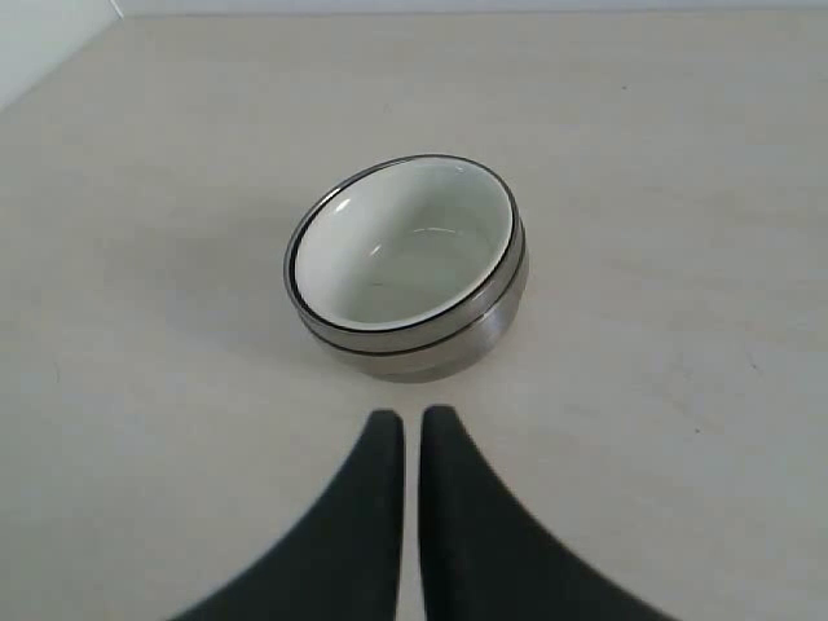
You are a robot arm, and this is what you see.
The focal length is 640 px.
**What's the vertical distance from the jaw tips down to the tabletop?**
The tool tip's height over the tabletop is 21.5 centimeters.

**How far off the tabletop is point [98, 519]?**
Point [98, 519] is 0.0 centimeters above the tabletop.

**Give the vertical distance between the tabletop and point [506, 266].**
Measured up from the tabletop, point [506, 266] is at 8.0 centimeters.

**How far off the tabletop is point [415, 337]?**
Relative to the tabletop, the height of point [415, 337] is 7.6 centimeters.

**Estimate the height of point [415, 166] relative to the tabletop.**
Measured up from the tabletop, point [415, 166] is at 8.4 centimeters.

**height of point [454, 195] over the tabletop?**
Relative to the tabletop, the height of point [454, 195] is 6.6 centimeters.

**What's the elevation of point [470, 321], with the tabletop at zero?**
Measured up from the tabletop, point [470, 321] is at 7.0 centimeters.

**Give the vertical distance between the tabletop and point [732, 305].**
Measured up from the tabletop, point [732, 305] is at 0.0 centimeters.

